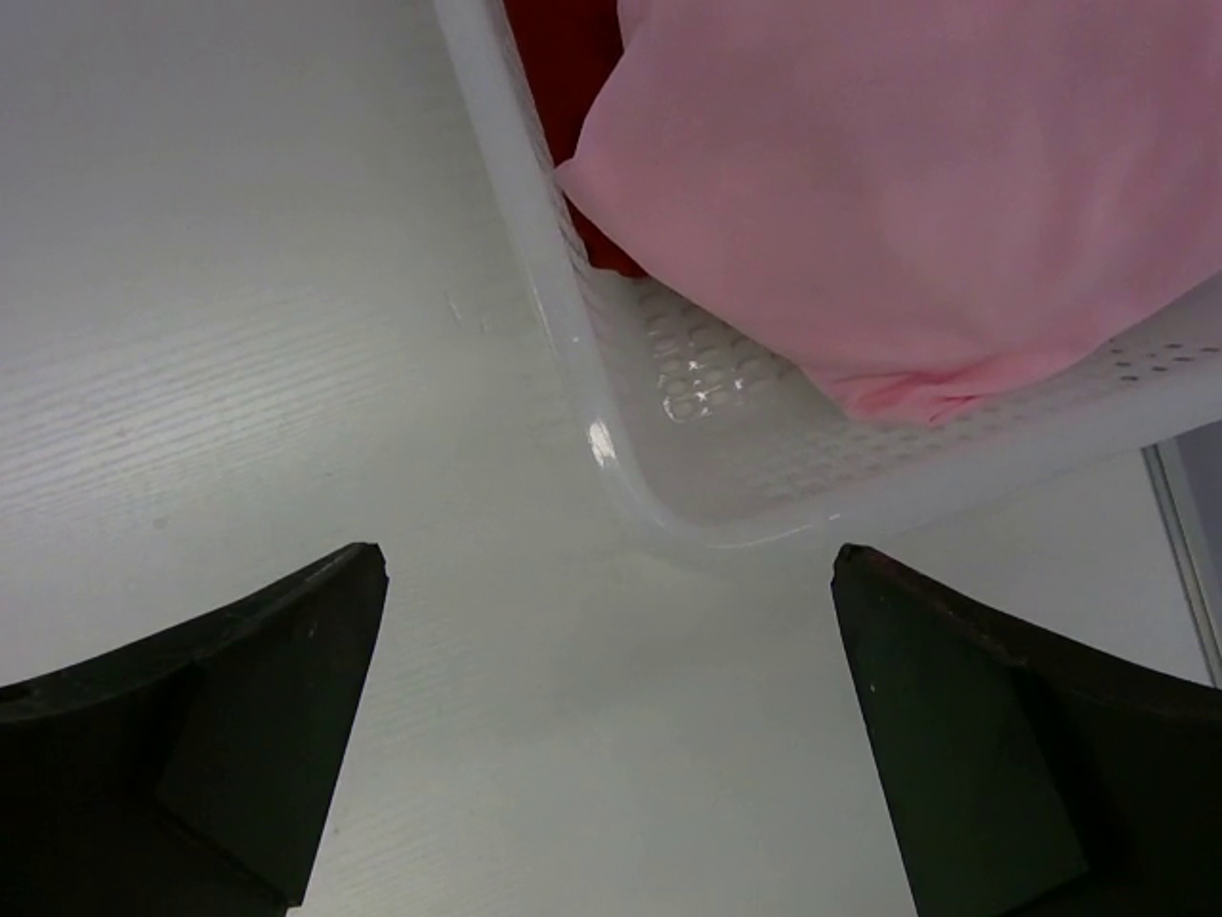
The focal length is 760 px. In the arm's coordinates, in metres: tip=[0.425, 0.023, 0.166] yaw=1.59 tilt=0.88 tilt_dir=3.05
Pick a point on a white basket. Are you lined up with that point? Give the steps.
White basket: pixel (718, 447)
Spot straight below the gripper: (563, 514)
Gap right in the image ≈ 0.060 m
Gap up in the image ≈ 0.026 m
Image right, in the arm's axes = (cos(yaw), sin(yaw)) = (cos(1.59), sin(1.59)) = (-0.019, 1.000)
Image up, in the arm's axes = (-sin(yaw), cos(yaw)) = (-1.000, -0.019)
Move = gap right × image right + gap up × image up = 0.060 × (-0.019, 1.000) + 0.026 × (-1.000, -0.019) = (-0.027, 0.060) m
Goal = tip + move = (0.425, 0.023) + (-0.027, 0.060) = (0.398, 0.083) m
Length of the move = √((-0.027)² + 0.060²) = 0.066 m
Lined up (within 0.02 m)? 0.066 ≥ 0.02, so no
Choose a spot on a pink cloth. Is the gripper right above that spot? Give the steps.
Pink cloth: pixel (936, 195)
Spot straight below the gripper: (563, 514)
Gap right in the image ≈ 0.103 m
Gap up in the image ≈ 0.096 m
Image right, in the arm's axes = (cos(yaw), sin(yaw)) = (cos(1.59), sin(1.59)) = (-0.019, 1.000)
Image up, in the arm's axes = (-sin(yaw), cos(yaw)) = (-1.000, -0.019)
Move = gap right × image right + gap up × image up = 0.103 × (-0.019, 1.000) + 0.096 × (-1.000, -0.019) = (-0.098, 0.101) m
Goal = tip + move = (0.425, 0.023) + (-0.098, 0.101) = (0.327, 0.124) m
Length of the move = √((-0.098)² + 0.101²) = 0.141 m
Lined up (within 0.02 m)? 0.141 ≥ 0.02, so no
